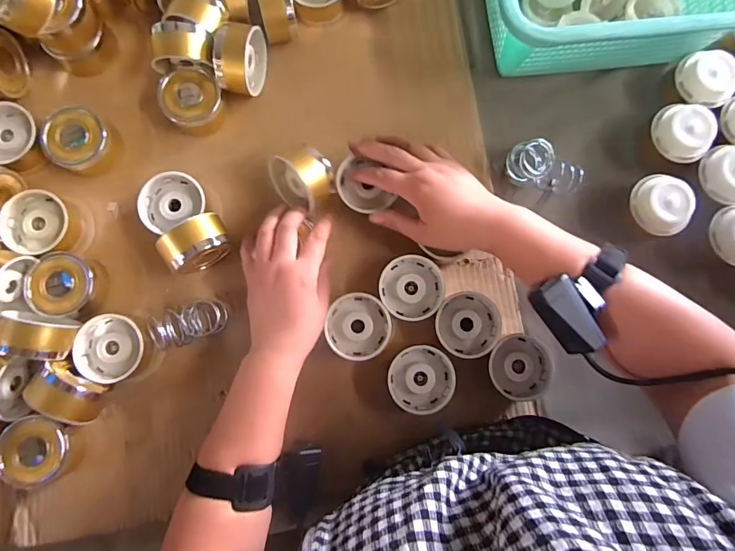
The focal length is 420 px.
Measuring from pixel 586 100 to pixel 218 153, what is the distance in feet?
1.45

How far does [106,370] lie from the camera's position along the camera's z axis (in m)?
0.44

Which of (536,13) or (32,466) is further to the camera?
(536,13)

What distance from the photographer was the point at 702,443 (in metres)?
0.29

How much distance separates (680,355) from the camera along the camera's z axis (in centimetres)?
33.1

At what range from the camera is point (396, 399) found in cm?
43.8

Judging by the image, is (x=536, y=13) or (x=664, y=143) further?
(x=536, y=13)

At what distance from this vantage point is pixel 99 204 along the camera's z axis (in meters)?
0.47

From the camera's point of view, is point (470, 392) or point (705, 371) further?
point (470, 392)

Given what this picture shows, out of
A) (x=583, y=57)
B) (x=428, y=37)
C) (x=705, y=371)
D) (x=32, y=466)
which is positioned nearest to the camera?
(x=705, y=371)

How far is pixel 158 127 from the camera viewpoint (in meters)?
0.48

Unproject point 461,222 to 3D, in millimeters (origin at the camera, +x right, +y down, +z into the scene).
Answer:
(89, -51, 399)

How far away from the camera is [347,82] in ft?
1.63

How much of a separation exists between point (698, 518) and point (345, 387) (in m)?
0.29

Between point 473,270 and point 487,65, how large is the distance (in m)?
0.25

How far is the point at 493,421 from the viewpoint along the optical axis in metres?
0.45

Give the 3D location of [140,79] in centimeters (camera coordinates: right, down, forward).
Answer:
(-26.0, -22.4, 48.2)

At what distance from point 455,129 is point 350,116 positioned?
0.12 metres

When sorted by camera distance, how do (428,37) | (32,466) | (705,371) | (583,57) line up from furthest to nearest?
1. (428,37)
2. (583,57)
3. (32,466)
4. (705,371)

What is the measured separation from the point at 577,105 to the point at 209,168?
0.44 metres

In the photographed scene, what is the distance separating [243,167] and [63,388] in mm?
285

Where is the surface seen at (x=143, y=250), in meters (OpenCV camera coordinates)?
(-0.246, -0.028, 0.463)

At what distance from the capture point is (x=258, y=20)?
44.2 centimetres
